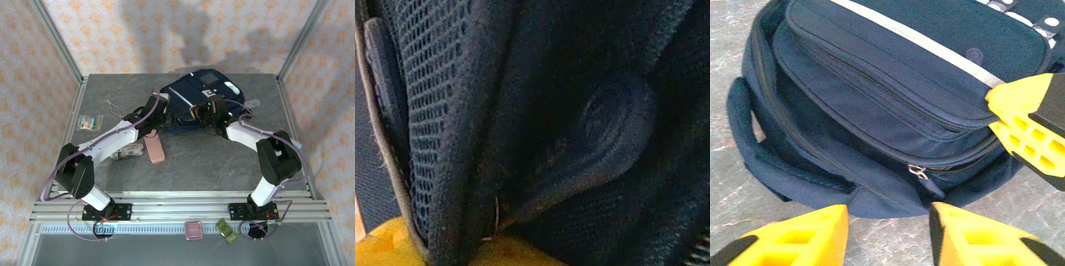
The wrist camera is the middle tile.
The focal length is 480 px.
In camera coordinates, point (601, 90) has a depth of 0.073 m.
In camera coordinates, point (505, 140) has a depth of 0.070 m.
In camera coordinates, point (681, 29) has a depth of 0.070 m.
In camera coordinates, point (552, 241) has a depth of 0.086 m.
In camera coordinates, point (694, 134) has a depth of 0.076 m.
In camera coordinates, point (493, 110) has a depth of 0.068 m.
